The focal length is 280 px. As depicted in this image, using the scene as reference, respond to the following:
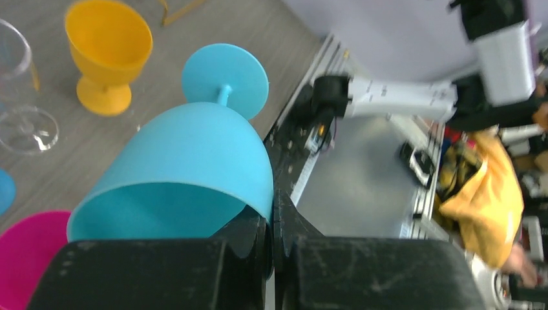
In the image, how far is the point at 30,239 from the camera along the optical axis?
9.91 inches

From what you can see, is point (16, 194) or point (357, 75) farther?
point (357, 75)

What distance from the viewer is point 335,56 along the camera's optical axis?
78.9 centimetres

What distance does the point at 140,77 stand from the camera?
18.70 inches

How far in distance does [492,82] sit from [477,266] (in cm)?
65.3

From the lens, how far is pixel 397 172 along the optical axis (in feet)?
2.699

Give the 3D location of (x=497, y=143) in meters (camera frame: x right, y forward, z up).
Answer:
(0.951, 1.176, 0.054)

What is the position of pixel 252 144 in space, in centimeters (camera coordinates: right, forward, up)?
(-0.9, 12.7, 0.5)

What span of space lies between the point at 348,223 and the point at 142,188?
0.590m

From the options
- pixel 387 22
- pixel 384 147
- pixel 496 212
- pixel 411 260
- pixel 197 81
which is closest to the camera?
pixel 411 260

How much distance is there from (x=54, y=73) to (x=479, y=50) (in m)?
0.600

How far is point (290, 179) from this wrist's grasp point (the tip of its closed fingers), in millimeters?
451

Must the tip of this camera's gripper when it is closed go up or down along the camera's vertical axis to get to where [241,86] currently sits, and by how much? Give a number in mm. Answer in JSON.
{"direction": "up", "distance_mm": 77}

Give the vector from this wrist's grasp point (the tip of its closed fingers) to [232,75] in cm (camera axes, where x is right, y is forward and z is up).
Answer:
(-3.1, 8.5, 8.5)

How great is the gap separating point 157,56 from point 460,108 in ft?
1.809

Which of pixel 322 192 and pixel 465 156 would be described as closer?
pixel 322 192

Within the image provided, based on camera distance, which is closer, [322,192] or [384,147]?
[322,192]

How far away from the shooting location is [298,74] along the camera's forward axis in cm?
69.4

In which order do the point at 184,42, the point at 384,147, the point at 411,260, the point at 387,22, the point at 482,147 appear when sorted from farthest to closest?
the point at 482,147
the point at 384,147
the point at 387,22
the point at 184,42
the point at 411,260

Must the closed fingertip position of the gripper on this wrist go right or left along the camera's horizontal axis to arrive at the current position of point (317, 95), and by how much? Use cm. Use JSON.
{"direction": "right", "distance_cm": 8.8}

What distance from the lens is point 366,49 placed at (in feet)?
2.572

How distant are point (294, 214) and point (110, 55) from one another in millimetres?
391

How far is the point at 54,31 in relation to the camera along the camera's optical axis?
0.418 m

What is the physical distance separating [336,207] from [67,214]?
0.527 m

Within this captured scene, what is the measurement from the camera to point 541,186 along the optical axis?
1.420 metres

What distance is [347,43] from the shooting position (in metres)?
0.796

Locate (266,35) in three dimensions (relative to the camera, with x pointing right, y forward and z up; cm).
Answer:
(-1.7, 66.4, 28.7)
